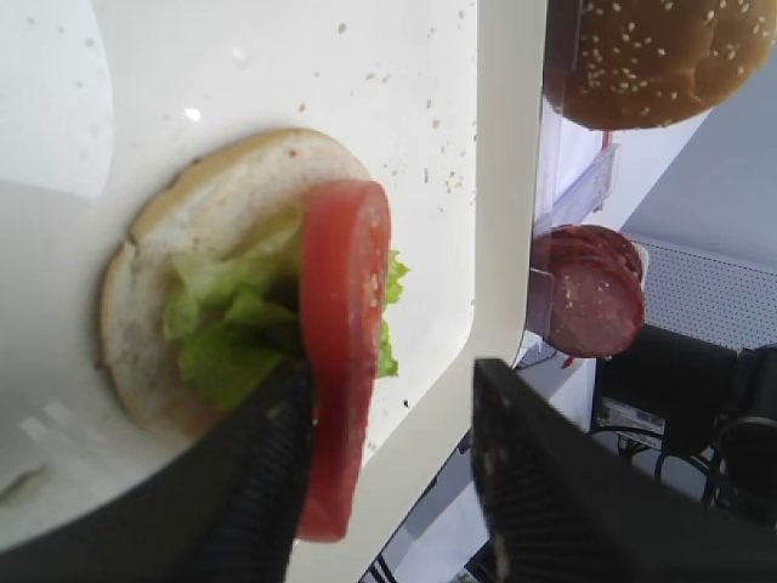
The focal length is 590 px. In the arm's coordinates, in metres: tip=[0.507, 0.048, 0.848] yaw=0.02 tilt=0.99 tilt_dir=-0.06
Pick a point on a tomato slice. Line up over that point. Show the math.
Tomato slice: pixel (345, 316)
Where the gripper would land: (362, 387)
Error right in the picture ≈ -0.004 m
Error up in the picture ≈ 0.019 m
Picture right, in the arm's axes = (cos(yaw), sin(yaw)) = (cos(0.02), sin(0.02)) = (1.000, 0.020)
Picture up, in the arm's axes = (-sin(yaw), cos(yaw)) = (-0.020, 1.000)
Move = error right * picture right + error up * picture up = -0.004 * (1.000, 0.020) + 0.019 * (-0.020, 1.000) = (-0.004, 0.019) m
Target = tip + move = (0.507, 0.048) + (-0.004, 0.019) = (0.503, 0.067) m
Length of the move = sqrt((-0.004)^2 + 0.019^2) = 0.019 m
Lined up before the move (within 0.02 m)? 0.019 < 0.02, so yes
